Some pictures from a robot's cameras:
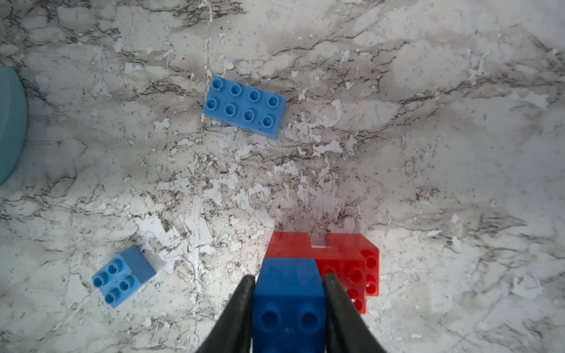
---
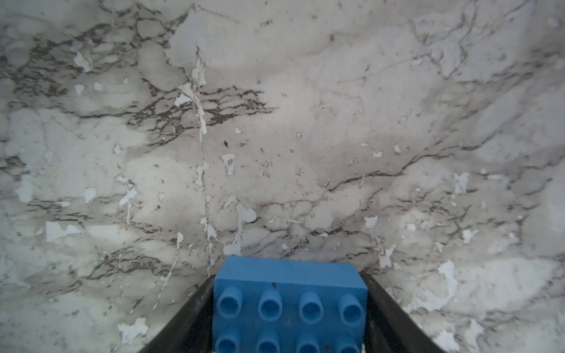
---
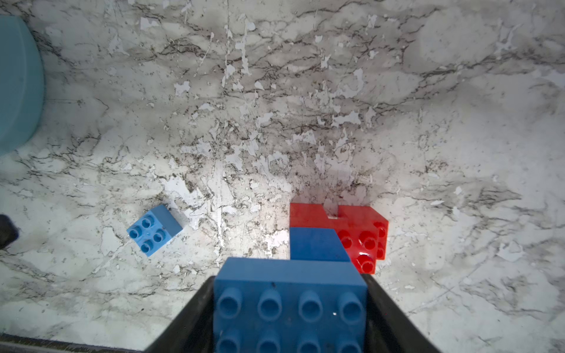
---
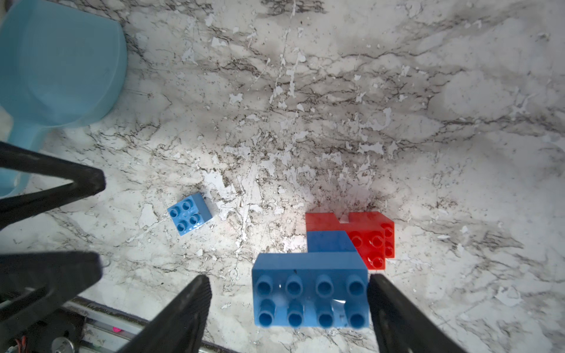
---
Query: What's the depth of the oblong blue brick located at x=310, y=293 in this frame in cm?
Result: Estimated at 10.2 cm.
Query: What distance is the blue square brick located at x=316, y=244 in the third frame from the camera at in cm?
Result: 11.1 cm from the camera.
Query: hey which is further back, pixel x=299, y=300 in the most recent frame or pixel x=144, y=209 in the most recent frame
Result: Pixel x=144, y=209 in the most recent frame is the farther one.
